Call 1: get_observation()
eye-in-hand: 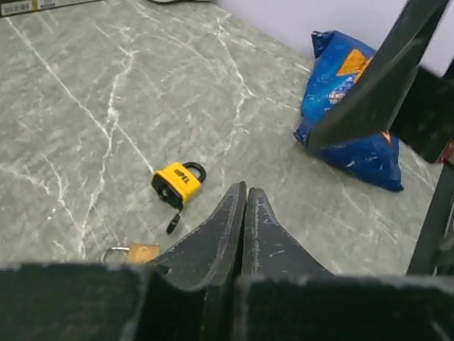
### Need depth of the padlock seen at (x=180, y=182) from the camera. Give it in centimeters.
about 48.5 centimetres

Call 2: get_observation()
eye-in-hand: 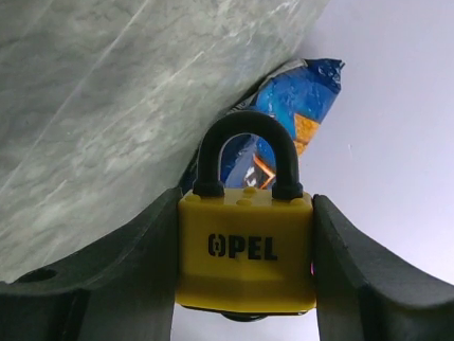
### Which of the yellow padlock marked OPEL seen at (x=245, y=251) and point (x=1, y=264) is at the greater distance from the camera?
point (x=1, y=264)

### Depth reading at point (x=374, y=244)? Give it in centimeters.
about 9.2 centimetres

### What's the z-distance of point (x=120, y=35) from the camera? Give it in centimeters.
about 15.9 centimetres

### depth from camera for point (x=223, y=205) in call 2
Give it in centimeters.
about 12.9 centimetres

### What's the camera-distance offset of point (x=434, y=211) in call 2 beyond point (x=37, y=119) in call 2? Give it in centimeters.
about 44.2 centimetres

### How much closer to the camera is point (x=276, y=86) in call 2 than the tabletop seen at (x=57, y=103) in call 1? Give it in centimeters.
10.8 centimetres

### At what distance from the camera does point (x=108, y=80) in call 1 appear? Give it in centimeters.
about 61.1 centimetres

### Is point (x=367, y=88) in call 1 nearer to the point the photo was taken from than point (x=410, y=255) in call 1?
yes

